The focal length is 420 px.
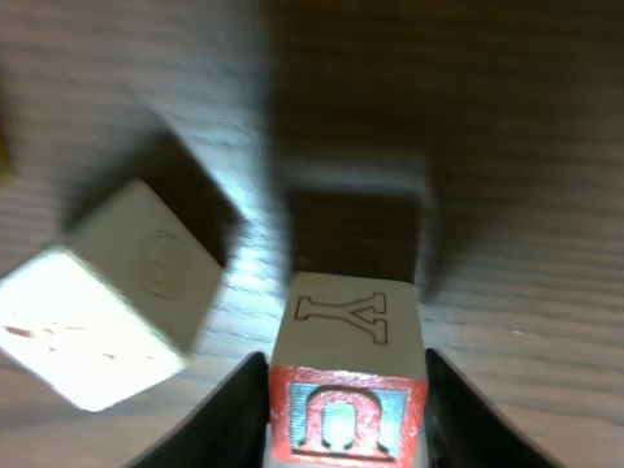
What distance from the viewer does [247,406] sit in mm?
72

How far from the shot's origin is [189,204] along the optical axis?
9.8 cm

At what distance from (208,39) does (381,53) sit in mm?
33

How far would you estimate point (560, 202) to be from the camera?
88 mm

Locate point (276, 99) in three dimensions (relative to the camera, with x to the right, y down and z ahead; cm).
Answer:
(-0.7, -2.7, 8.4)

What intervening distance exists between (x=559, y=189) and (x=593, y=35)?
3.0 cm

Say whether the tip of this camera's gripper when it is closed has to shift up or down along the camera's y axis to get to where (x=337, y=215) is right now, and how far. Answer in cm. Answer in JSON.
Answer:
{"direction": "up", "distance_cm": 3.9}

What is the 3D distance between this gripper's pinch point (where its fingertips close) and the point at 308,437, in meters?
0.012

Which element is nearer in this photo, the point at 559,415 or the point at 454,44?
the point at 454,44

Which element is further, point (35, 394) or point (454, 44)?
point (35, 394)

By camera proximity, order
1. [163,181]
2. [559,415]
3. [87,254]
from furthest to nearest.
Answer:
[559,415]
[163,181]
[87,254]

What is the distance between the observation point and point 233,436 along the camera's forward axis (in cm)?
6.5

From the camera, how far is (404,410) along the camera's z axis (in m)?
0.081

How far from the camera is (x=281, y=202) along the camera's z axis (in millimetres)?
95

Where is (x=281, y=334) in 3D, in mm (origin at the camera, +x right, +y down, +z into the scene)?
(-6, 21, 87)

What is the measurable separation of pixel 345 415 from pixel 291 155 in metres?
0.054

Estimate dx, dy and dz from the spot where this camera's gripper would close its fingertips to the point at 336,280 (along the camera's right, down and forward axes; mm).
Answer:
(0, -23, 6)

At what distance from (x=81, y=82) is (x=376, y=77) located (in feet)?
0.192

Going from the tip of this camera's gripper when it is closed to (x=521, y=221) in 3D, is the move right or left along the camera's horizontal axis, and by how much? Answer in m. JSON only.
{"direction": "right", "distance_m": 0.041}

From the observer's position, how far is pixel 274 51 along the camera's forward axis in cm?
8.0

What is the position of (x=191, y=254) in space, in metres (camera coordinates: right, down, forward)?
(-0.027, 0.005, 0.098)

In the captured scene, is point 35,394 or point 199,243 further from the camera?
point 35,394

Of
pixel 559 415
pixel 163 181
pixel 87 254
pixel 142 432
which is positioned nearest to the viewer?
pixel 87 254

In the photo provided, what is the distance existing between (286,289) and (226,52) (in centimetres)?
5.6

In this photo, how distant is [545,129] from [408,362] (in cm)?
5.4

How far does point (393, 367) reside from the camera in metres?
0.080

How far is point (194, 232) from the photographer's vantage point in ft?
0.331
